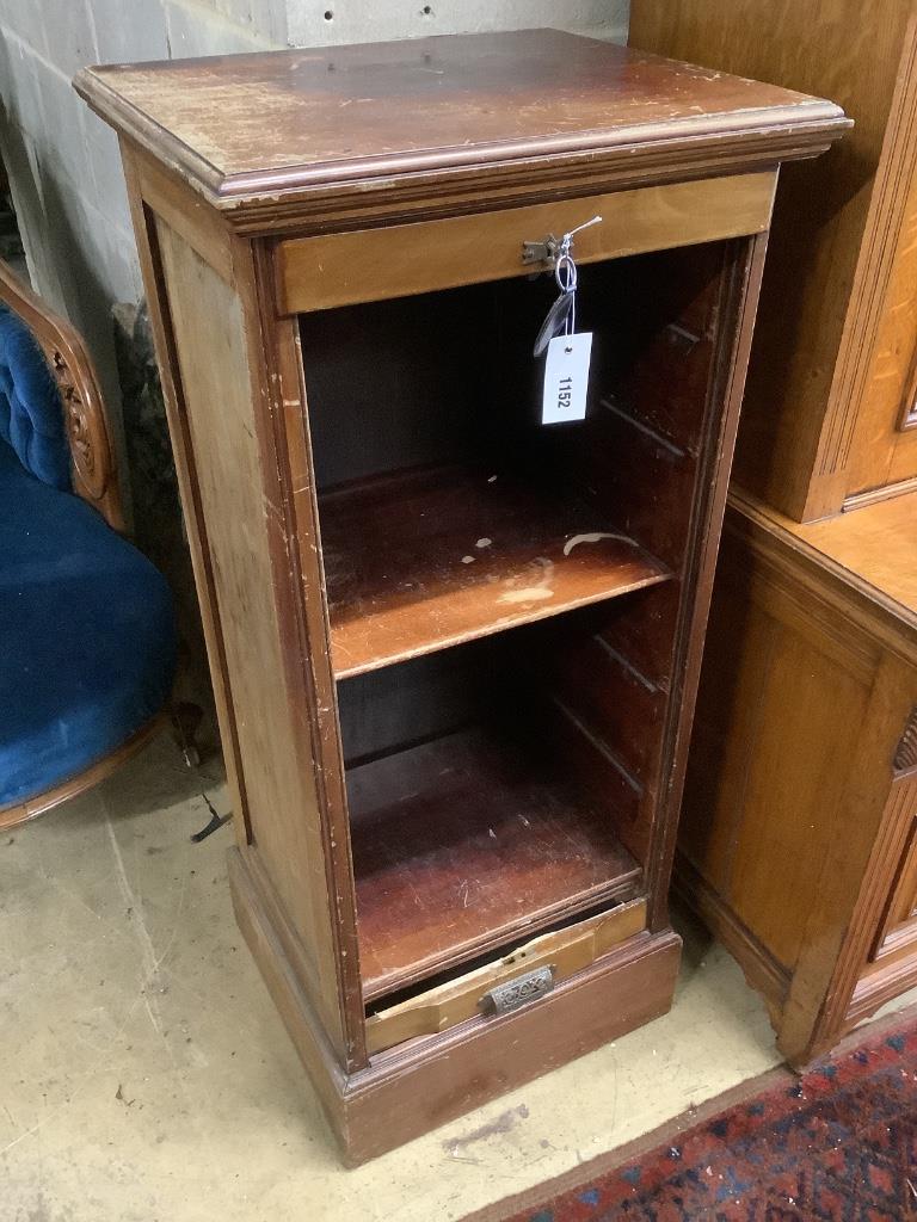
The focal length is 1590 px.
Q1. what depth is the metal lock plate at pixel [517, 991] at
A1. About 5.3 ft from the camera.

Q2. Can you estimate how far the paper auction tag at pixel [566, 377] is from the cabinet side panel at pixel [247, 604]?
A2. Somewhere around 1.1 ft.

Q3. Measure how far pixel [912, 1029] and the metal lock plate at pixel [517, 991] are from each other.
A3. Best guess: 1.6 ft.

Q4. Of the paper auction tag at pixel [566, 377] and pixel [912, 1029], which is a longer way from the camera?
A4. Pixel [912, 1029], I'd say.

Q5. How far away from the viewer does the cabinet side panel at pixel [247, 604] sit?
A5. Approximately 4.6 ft.

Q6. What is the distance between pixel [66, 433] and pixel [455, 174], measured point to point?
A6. roughly 3.2 ft

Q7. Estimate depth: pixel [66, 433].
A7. Somewhere near 6.5 ft.

